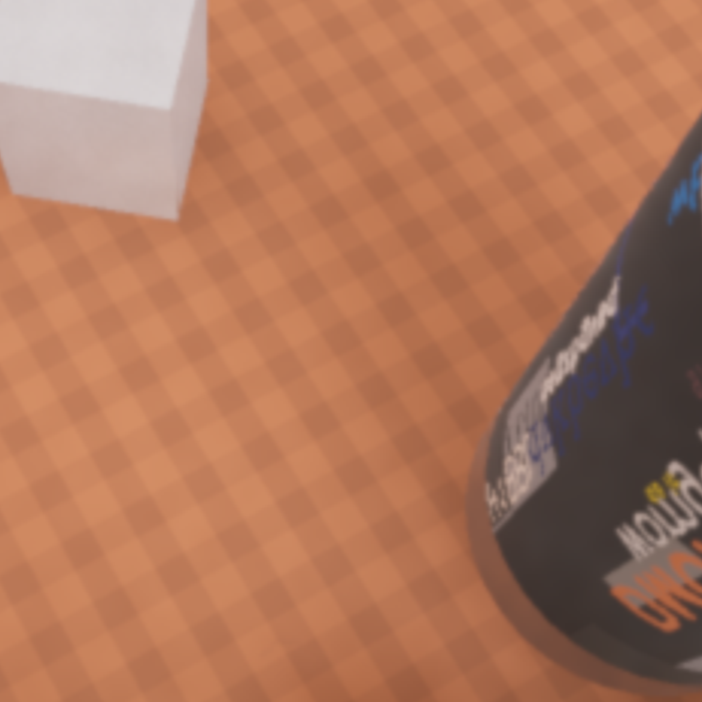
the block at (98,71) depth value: 7.0 inches
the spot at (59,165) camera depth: 7.6 inches
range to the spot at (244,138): 8.5 inches
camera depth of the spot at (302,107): 8.7 inches
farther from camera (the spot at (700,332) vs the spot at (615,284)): the spot at (615,284)
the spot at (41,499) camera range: 7.0 inches
